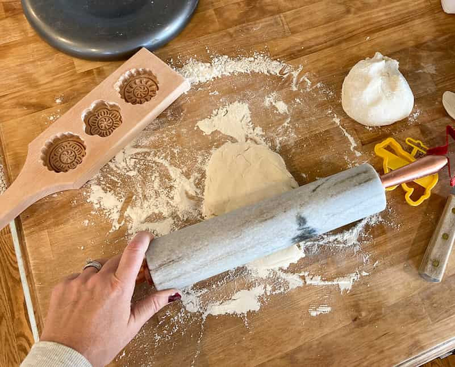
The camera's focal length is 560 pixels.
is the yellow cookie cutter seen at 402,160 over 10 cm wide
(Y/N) N
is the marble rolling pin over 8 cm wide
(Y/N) N
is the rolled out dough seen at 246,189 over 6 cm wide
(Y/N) Y
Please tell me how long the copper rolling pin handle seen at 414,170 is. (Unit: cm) 7.5 cm
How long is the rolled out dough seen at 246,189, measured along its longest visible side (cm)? 15.7 cm
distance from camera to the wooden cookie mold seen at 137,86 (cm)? 69.9 cm
